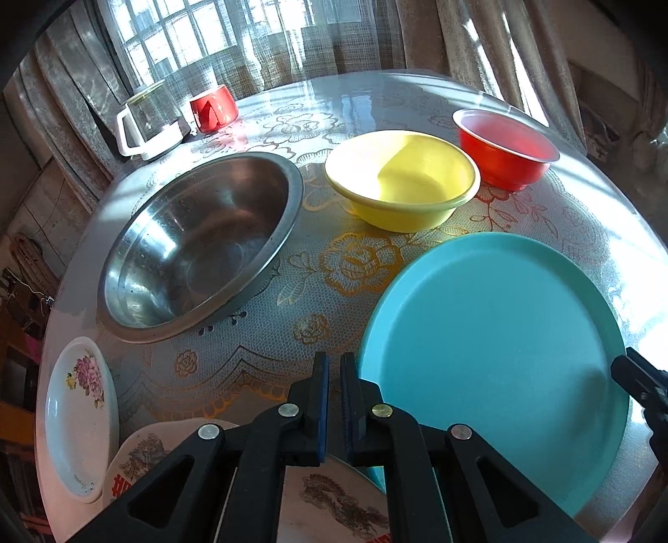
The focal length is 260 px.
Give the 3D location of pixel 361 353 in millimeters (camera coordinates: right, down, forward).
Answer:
(15, 32, 131)

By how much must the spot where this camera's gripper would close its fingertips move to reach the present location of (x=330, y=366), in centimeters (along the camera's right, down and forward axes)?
(-0.1, 0.7, 1.0)

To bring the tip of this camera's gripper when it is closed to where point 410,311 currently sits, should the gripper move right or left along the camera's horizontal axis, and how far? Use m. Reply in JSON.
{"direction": "right", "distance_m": 0.046}

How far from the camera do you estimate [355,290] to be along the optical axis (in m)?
0.164

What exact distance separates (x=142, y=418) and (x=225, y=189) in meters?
0.197

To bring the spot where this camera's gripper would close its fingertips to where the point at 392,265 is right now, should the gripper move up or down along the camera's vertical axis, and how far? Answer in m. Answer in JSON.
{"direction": "up", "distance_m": 0.053}

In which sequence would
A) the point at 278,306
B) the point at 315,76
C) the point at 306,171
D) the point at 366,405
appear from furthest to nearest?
the point at 315,76
the point at 306,171
the point at 278,306
the point at 366,405

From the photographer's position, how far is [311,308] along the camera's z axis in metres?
0.162

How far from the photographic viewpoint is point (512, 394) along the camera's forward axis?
0.363ft

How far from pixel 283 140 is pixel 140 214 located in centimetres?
21.9

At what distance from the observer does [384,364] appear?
13.3 centimetres

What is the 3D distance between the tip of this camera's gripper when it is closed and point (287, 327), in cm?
4.1

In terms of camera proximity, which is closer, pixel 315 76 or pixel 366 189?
pixel 366 189

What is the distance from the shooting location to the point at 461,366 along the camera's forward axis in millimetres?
125

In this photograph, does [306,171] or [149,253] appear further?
[306,171]

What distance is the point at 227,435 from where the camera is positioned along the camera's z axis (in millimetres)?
67

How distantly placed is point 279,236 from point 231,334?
78 millimetres

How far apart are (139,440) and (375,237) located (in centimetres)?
20.0

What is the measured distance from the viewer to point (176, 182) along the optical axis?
7.35 inches

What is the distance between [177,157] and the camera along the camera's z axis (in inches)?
14.64

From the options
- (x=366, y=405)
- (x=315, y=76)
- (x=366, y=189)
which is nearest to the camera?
(x=366, y=405)

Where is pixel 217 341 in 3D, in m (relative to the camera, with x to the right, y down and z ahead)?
(-0.078, 0.033, 0.159)

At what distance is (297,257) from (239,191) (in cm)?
7.7

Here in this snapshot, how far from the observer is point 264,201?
0.186 metres

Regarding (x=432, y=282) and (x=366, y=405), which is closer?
(x=366, y=405)

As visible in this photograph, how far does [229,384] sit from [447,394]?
4.98 inches

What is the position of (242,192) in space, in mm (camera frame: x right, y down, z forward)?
(-74, -82, 192)
